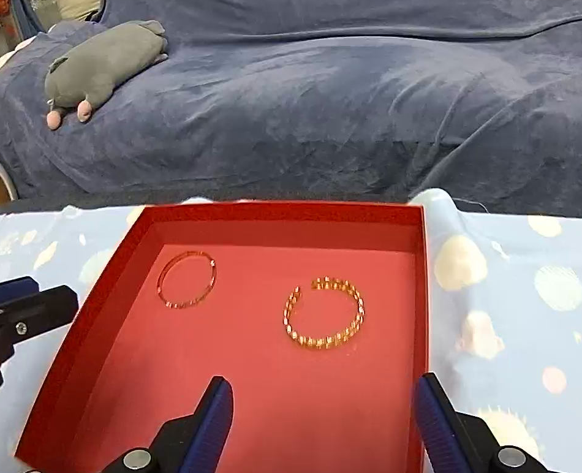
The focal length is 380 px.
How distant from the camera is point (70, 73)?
869 mm

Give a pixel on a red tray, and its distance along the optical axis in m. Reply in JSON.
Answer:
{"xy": [89, 301], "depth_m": 0.258}

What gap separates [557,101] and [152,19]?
131.9cm

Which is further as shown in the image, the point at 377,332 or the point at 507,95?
the point at 507,95

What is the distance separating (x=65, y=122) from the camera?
0.936m

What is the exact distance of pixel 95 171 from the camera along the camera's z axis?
3.064 feet

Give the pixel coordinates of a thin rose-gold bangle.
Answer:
(187, 280)

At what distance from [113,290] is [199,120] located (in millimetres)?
609

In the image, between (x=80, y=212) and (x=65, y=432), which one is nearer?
(x=65, y=432)

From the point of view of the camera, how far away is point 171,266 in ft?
1.096

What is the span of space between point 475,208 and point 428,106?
250 mm

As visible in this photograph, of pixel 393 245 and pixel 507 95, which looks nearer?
pixel 393 245

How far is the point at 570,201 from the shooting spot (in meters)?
0.657

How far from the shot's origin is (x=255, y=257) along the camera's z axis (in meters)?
0.324

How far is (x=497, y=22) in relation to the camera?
81.9 centimetres

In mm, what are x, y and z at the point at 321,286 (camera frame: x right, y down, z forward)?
(23, 38, 288)

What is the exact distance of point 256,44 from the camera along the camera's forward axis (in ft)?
3.475

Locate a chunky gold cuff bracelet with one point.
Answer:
[325, 312]

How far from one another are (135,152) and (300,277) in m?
0.744

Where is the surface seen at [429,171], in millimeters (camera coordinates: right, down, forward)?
(282, -141, 741)
